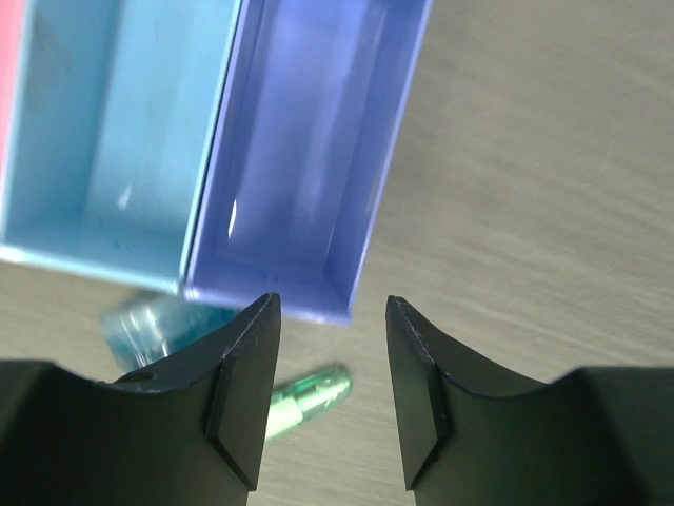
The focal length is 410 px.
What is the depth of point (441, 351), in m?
0.09
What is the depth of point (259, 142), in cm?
23.6
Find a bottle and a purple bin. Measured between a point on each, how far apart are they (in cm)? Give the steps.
Bottle: pixel (304, 399), depth ≈ 26.1 cm
Purple bin: pixel (304, 137), depth ≈ 23.9 cm
Offset across the image ≈ 15.9 cm
Depth offset = 26.1 - 23.9 = 2.2 cm
Distance = √(offset across the image² + depth offset²) = √(15.9² + 2.2²) = 16.1 cm
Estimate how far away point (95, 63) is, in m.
0.21
